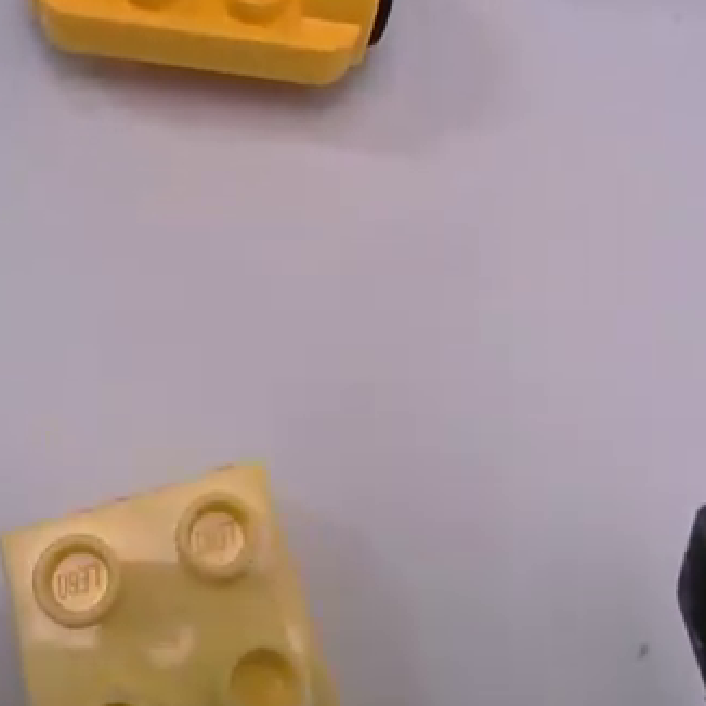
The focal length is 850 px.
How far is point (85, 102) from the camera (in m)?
0.146
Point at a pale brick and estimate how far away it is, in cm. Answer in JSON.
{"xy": [163, 596], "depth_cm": 9.6}
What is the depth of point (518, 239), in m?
0.145
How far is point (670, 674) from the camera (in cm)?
11.7
